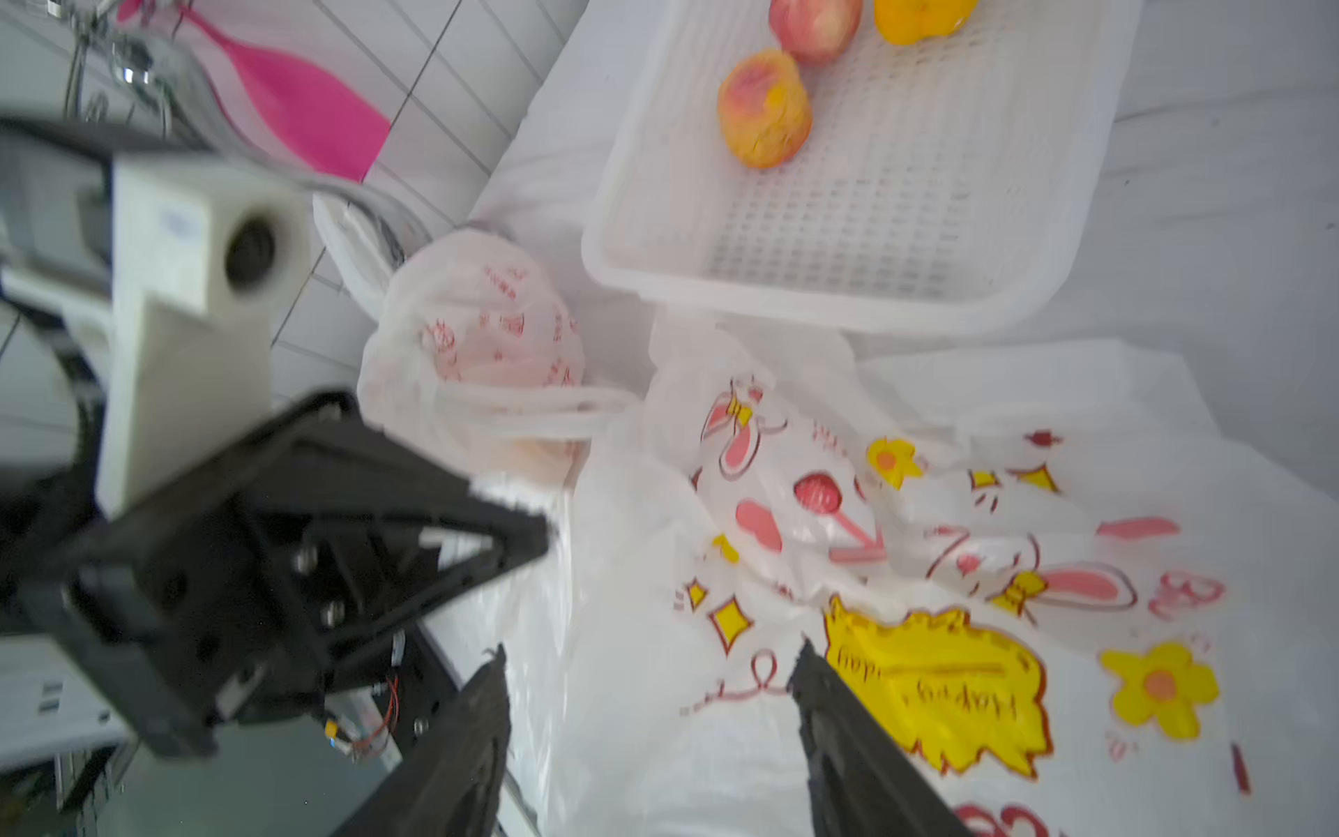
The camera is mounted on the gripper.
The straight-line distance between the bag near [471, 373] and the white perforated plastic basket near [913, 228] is 33.3 cm.
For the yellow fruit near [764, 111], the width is 6.5 cm.
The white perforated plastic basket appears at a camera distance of 32.8 cm.
